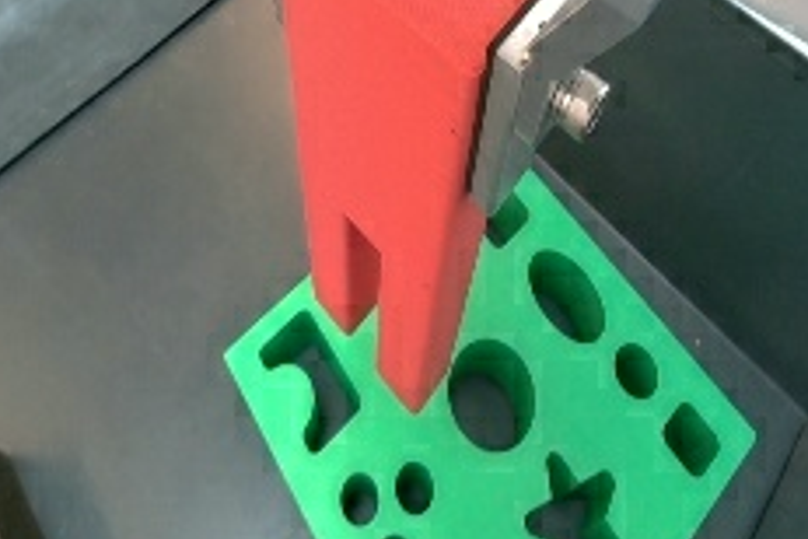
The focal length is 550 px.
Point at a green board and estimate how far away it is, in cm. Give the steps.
Position in the image: (564, 516)
Edges: (316, 532), (682, 349)
Apparent size = √((682 − 316)² + (532 − 349)²) = 409 px
Actual size ≈ 24.1 cm
Distance from the camera = focal length × actual size ÷ apparent size = 550 × 24.1 ÷ 409 = 32.4 cm
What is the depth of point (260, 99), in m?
0.492
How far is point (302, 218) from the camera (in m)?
0.440
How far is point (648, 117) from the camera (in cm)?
38.0
